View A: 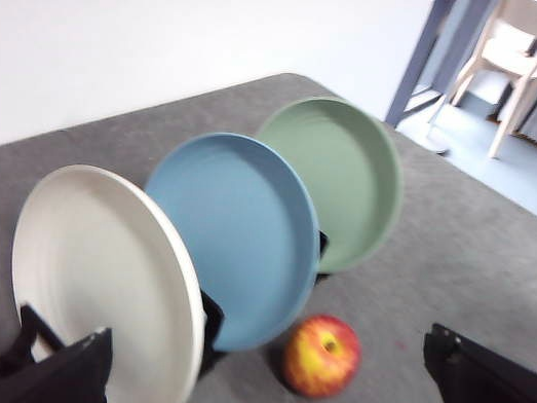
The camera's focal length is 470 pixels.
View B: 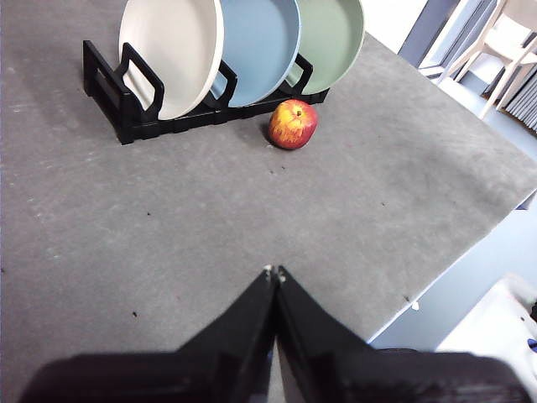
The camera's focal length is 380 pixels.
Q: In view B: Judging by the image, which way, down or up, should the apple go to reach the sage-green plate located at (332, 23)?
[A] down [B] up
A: [B] up
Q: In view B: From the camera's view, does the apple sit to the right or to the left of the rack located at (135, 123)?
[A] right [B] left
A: [A] right
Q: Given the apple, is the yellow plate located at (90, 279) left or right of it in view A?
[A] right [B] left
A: [B] left
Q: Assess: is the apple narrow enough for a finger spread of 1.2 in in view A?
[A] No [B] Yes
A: [A] No
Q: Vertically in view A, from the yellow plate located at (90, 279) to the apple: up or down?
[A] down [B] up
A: [A] down
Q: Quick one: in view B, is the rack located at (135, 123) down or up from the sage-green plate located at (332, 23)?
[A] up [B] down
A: [B] down
